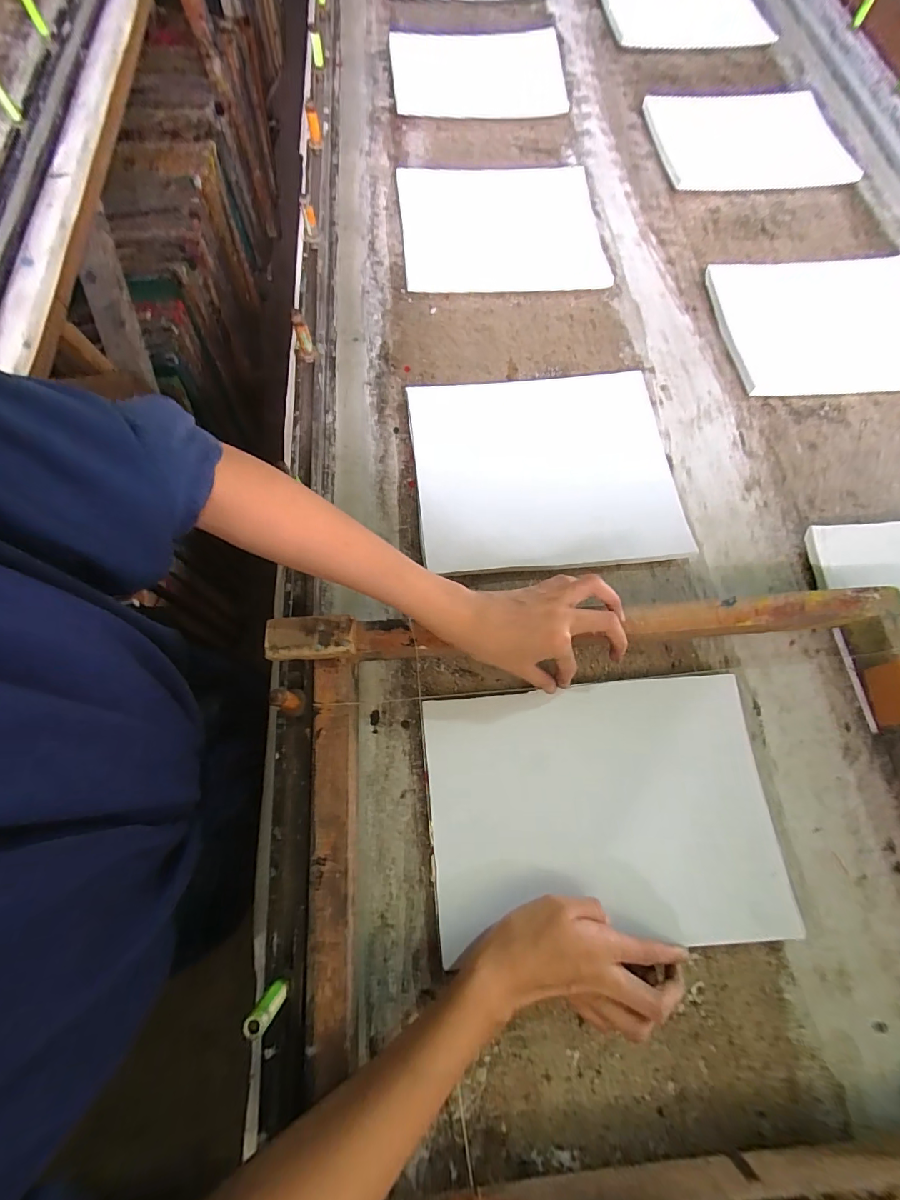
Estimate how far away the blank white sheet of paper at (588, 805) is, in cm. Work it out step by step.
Edge pixels: (430, 839), (770, 810)
Physical span: about 27.8 cm
Span in the image = sqrt((770 - 430)^2 + (839 - 810)^2) = 341 px
Focal length: about 430 px
Distance from the camera = focal length * physical span / span in the image = 430 * 27.8 / 341 = 35.1 cm
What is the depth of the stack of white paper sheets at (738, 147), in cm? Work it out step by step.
Edge pixels: (644, 99), (861, 177)
Physical span: about 36.5 cm
Span in the image = sqrt((861 - 644)^2 + (177 - 99)^2) = 231 px
Distance from the camera = focal length * physical span / span in the image = 430 * 36.5 / 231 = 67.9 cm
